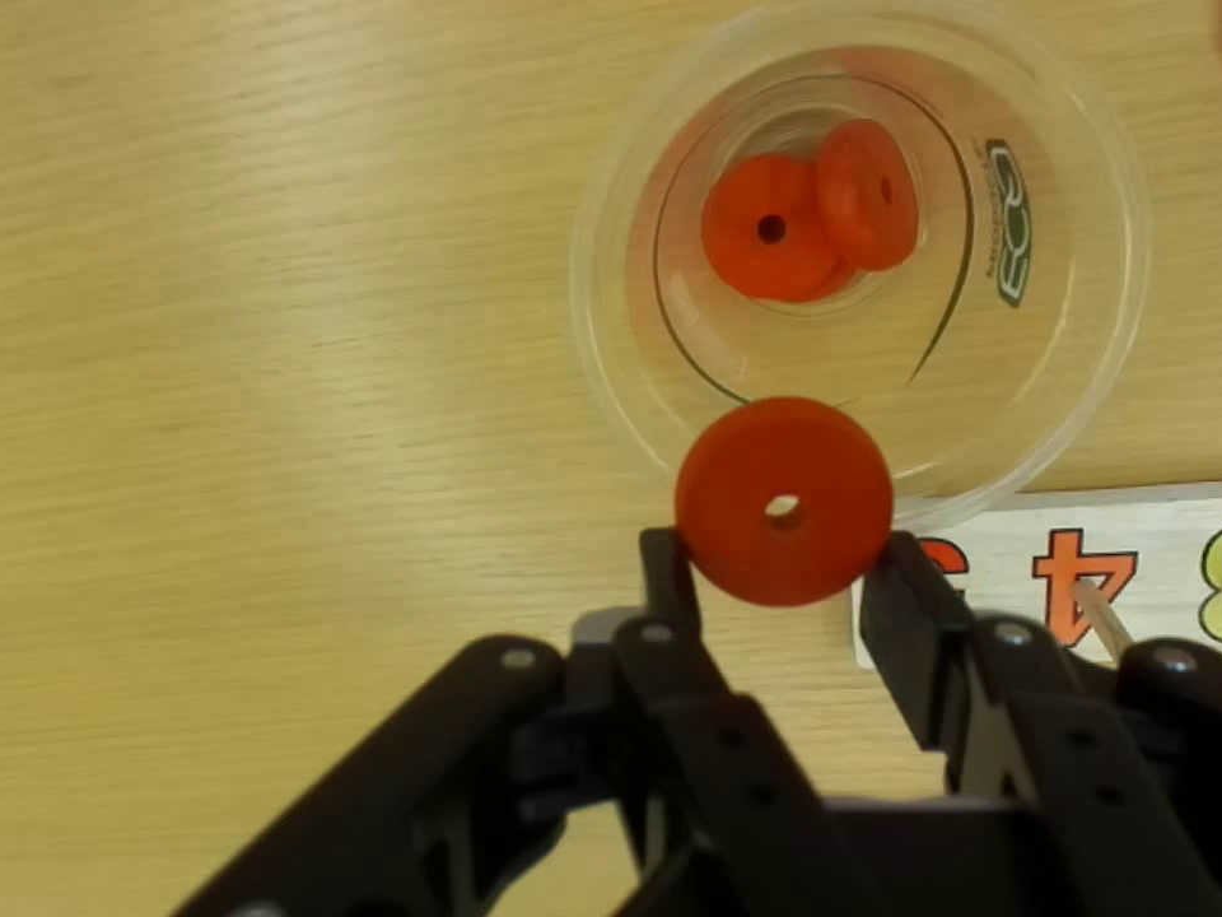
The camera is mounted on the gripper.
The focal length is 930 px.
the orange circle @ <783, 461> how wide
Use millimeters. 37 mm
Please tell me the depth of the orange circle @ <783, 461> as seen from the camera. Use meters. 0.155 m
